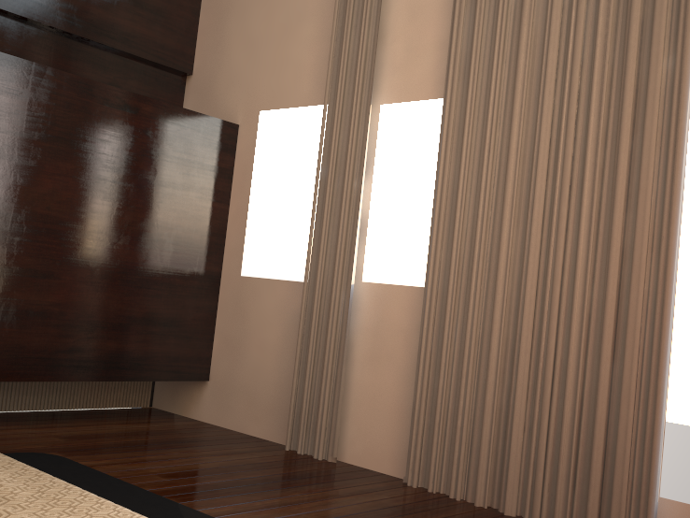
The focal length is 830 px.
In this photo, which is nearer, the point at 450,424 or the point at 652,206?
the point at 652,206

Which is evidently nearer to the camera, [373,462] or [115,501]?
[115,501]

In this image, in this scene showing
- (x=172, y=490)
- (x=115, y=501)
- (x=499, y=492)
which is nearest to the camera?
(x=115, y=501)

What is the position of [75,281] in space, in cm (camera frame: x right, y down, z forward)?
(-159, 13, 484)

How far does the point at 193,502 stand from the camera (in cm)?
357

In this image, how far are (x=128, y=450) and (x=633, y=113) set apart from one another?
10.2ft

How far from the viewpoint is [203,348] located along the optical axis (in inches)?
221

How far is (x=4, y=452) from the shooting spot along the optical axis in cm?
408

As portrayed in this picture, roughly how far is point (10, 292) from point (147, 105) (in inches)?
56.7

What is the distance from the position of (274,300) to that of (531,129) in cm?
201

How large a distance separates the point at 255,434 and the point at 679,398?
2.53 metres

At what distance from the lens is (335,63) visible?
5138mm

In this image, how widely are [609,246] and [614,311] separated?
0.30m

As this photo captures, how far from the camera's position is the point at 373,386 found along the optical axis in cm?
475

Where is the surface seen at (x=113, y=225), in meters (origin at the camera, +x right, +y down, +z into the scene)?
(-1.42, -0.20, 5.01)

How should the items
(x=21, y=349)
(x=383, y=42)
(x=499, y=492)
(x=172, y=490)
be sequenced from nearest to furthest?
(x=172, y=490)
(x=499, y=492)
(x=21, y=349)
(x=383, y=42)

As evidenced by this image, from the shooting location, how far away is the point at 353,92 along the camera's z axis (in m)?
5.01

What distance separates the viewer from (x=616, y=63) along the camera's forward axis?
13.0 feet

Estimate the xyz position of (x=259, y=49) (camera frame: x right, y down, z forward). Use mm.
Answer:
(-597, -1455, 5697)

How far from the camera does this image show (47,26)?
5.27 m

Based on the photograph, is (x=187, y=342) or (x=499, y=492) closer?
(x=499, y=492)

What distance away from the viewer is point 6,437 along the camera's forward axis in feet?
14.5

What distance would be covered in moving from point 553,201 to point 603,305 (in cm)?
57
